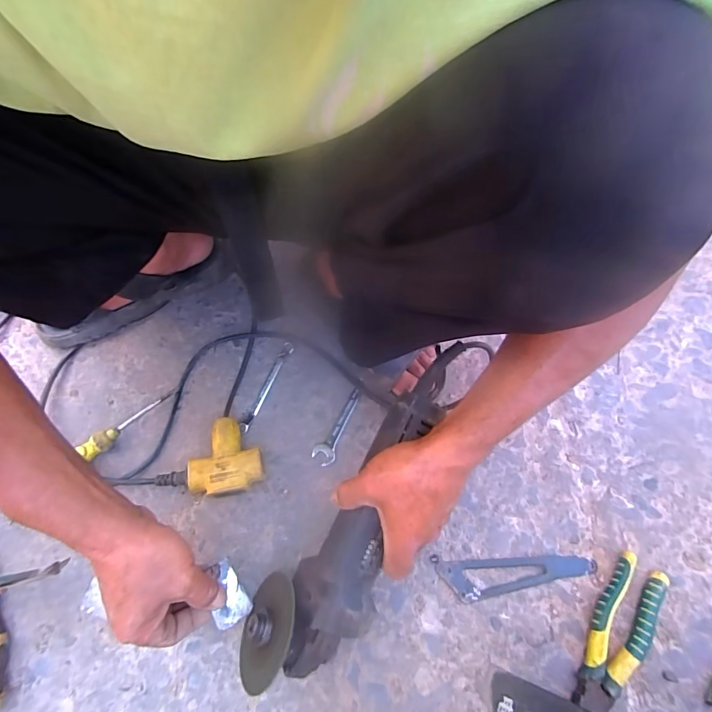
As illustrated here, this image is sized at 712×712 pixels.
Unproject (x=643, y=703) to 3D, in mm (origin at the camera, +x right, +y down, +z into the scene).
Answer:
(287, 348, 402)

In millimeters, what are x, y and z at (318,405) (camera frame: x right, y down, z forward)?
(-50, 66, 518)

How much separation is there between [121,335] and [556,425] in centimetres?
61.1

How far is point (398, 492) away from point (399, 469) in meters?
0.019

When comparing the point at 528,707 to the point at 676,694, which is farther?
the point at 676,694

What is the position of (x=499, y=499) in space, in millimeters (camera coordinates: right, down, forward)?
(172, 174, 481)

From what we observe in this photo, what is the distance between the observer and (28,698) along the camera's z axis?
388mm

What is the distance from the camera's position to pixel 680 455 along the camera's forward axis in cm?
51.0

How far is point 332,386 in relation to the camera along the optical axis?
0.529 metres

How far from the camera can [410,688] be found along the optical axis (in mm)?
400

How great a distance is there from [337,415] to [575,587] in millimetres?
330

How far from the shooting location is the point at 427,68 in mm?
168

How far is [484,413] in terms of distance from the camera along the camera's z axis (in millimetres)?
317

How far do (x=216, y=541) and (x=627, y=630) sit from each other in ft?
1.491

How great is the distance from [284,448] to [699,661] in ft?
1.607

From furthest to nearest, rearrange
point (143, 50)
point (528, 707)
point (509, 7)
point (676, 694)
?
1. point (676, 694)
2. point (528, 707)
3. point (143, 50)
4. point (509, 7)

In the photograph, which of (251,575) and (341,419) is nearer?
(251,575)

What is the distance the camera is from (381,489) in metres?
0.332

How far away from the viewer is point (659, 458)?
0.507m

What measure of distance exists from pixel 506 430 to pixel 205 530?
1.168ft

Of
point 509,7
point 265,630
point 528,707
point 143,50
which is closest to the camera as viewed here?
point 509,7

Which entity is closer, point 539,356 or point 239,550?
point 539,356

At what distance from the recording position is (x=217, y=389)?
526mm
